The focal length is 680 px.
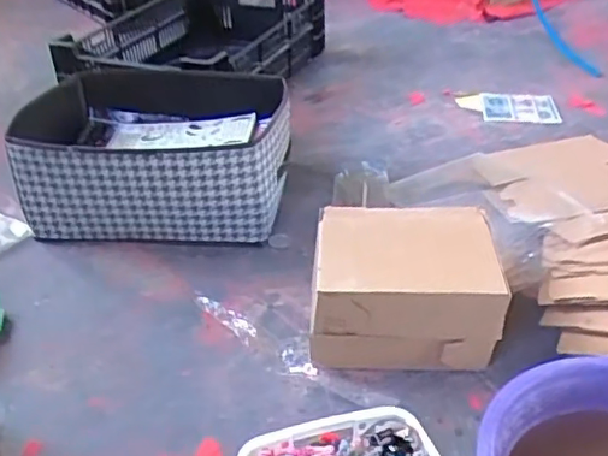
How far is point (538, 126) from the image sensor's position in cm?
148.6

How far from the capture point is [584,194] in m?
1.08

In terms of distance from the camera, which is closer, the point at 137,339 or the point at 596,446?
the point at 596,446

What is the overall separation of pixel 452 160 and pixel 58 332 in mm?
773

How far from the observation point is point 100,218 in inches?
45.84

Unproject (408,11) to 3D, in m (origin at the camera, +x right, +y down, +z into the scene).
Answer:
(0.352, -0.727, 2.293)

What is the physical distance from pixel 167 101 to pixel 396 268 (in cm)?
74.8

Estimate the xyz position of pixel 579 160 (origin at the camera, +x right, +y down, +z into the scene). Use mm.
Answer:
(490, -120, 1213)

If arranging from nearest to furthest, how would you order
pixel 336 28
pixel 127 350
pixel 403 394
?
pixel 403 394
pixel 127 350
pixel 336 28

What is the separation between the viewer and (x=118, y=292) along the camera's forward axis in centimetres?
107.6

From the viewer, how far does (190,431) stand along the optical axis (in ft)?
2.71

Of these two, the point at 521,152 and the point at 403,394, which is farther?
the point at 521,152

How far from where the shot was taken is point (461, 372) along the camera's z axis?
2.917 ft

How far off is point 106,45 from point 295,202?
86.9 centimetres

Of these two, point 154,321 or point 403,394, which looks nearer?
point 403,394

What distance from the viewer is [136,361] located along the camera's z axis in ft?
3.08

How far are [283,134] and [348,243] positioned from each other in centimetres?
31.5

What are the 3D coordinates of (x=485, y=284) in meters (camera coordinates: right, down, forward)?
(0.220, 0.068, 0.823)

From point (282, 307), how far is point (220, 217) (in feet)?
0.69

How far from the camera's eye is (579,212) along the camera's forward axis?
1.04 metres

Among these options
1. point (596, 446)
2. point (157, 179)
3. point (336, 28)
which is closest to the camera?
point (596, 446)

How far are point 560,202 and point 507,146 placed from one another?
12.94 inches

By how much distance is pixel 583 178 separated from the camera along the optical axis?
112.4 cm
